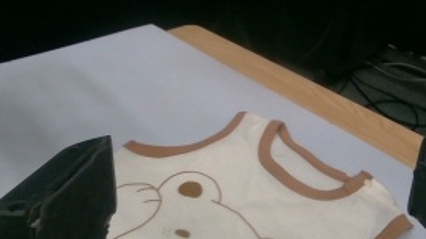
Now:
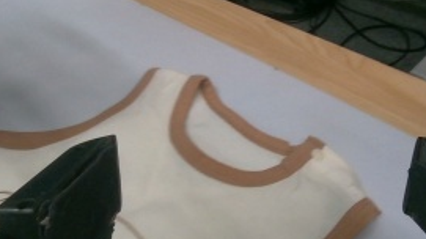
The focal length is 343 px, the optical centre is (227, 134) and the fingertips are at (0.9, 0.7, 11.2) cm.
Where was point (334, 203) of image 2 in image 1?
[381, 215]
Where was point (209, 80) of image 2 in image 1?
[285, 125]
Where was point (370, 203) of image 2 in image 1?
[405, 218]
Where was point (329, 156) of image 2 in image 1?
[376, 185]
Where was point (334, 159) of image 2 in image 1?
[379, 187]
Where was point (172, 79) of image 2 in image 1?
[257, 121]
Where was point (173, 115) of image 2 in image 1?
[260, 146]
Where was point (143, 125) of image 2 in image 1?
[240, 150]
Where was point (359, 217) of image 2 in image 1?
[398, 226]
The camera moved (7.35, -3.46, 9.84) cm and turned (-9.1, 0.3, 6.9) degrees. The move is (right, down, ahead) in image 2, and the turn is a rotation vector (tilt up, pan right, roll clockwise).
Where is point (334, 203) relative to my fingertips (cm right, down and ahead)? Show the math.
Same point in image 1: (381, 215)
Lens distortion: small
Without the rotation = (381, 215) rotated by (9.1, -0.3, -6.9) degrees = (381, 141)
Shift in y = 141 - 203 = -62 px
Pixels from centre = 141 - 134 = 7 px
Depth = (focal length · move down - pixels from centre · move ahead) / shift = (343 · (-3.46) - 7 · 9.84) / (-62) = (-1186.78 - 68.88) / (-62) = -1255.66 / (-62) = 20.3 cm
Right of the camera = (x - centre x) · depth / focal length = (334 - 227) · 20.3 / 343 = 6.3 cm
Down from the camera = (y - centre y) · depth / focal length = (203 - 134) · 20.3 / 343 = 4.1 cm
From the fingertips = (right, down, depth) - fingertips = (6.3, 4.1, 20.3) - (0.9, 0.7, 11.2) = (5.4, 3.4, 9.1) cm
Would closing now pinch that exact spot? no
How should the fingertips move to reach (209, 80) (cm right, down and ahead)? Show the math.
Same point in image 1: (285, 125)
Lens distortion: small
Without the rotation = (285, 125) rotated by (9.1, -0.3, -6.9) degrees = (279, 63)
Shift in x = 279 - 209 = 70 px
Pixels from centre = 279 - 227 = 52 px
Depth = (focal length · move right - pixels from centre · move ahead) / shift = (343 · 7.35 - 52 · 9.84) / 70 = (2521.05 - 511.68) / 70 = 2009.37 / 70 = 28.7 cm
Right of the camera = (x - centre x) · depth / focal length = (209 - 227) · 28.7 / 343 = -1.5 cm
Down from the camera = (y - centre y) · depth / focal length = (80 - 134) · 28.7 / 343 = -4.5 cm
From the fingertips = (right, down, depth) - fingertips = (-1.5, -4.5, 28.7) - (0.9, 0.7, 11.2) = (-2.4, -5.2, 17.5) cm
Would closing now pinch that exact spot? no
